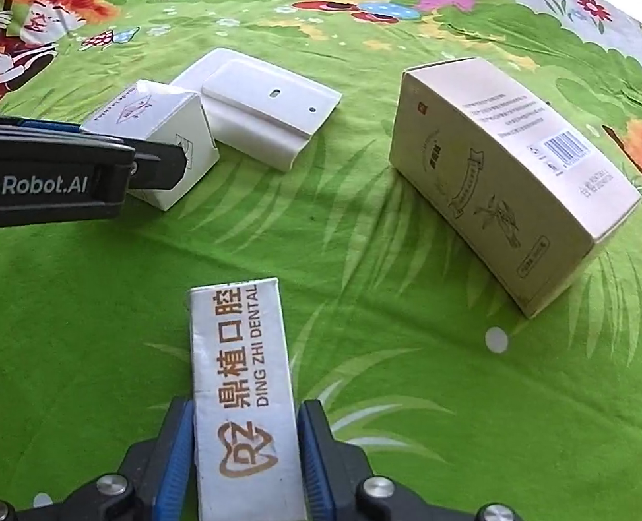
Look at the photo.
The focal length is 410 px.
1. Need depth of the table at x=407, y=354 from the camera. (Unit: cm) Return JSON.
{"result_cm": 13.7}
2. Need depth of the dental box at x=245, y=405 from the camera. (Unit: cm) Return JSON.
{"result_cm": 10.9}
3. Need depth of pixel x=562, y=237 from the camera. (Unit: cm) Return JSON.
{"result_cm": 11.4}
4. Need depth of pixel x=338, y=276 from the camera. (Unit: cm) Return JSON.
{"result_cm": 15.4}
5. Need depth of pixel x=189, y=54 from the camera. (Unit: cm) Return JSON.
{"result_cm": 25.7}
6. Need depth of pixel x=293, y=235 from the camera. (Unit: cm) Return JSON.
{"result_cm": 16.4}
